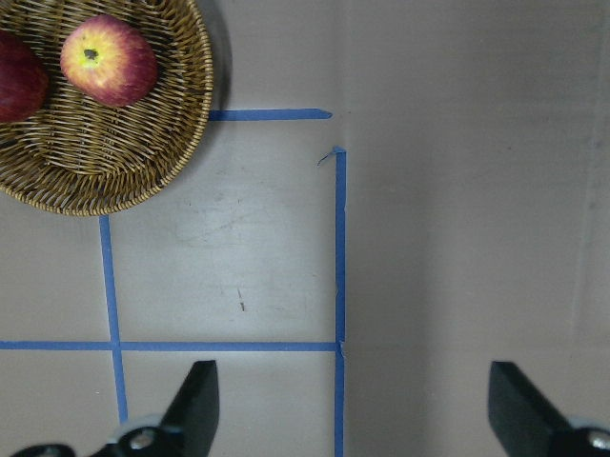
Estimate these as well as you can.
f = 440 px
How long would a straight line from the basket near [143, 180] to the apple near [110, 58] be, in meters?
~0.109 m
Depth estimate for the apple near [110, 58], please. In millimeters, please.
~349 mm
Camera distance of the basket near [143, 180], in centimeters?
~41.1 cm
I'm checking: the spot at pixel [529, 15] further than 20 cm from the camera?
yep
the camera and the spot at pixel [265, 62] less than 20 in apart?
yep
